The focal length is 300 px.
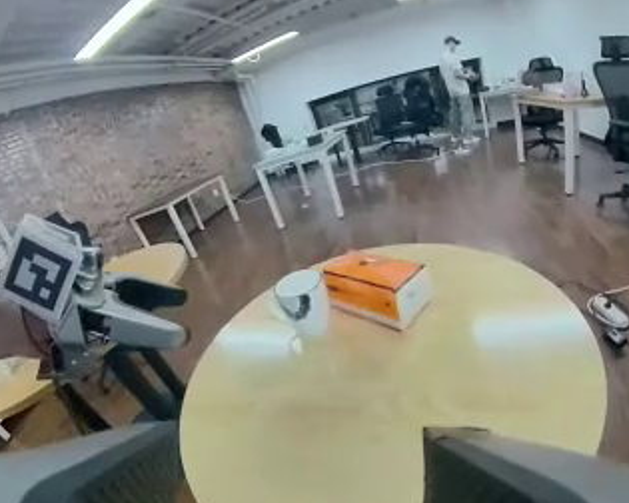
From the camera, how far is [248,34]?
4.757m

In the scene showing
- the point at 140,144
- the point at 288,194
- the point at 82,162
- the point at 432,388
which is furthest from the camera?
the point at 288,194

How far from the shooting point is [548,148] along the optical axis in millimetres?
3252

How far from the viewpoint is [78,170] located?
9.380 feet

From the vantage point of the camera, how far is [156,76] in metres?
3.995

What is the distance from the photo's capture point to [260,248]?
297.0 cm

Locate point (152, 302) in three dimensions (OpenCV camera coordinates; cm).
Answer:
(-20.1, 6.1, 34.1)

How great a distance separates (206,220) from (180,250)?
13.312 ft

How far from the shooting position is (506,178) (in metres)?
2.741

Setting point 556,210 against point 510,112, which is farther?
point 510,112

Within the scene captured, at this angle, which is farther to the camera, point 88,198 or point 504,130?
point 504,130

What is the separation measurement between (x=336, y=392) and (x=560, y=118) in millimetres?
4202

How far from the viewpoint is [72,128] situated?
2808 mm

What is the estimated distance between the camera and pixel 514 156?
10.759 feet

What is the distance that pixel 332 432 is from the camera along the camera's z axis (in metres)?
0.299

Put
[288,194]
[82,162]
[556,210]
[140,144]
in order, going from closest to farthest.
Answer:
[556,210] < [82,162] < [140,144] < [288,194]

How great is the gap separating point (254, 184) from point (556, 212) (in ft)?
17.956

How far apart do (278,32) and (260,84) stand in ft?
3.748

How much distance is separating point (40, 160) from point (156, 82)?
7.478 feet

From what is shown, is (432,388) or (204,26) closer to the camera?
(432,388)

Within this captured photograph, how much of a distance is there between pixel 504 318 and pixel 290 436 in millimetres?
317

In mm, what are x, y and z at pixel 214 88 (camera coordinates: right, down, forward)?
(-1943, -3280, 5510)

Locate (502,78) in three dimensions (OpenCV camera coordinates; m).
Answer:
(3.291, -3.071, 4.533)
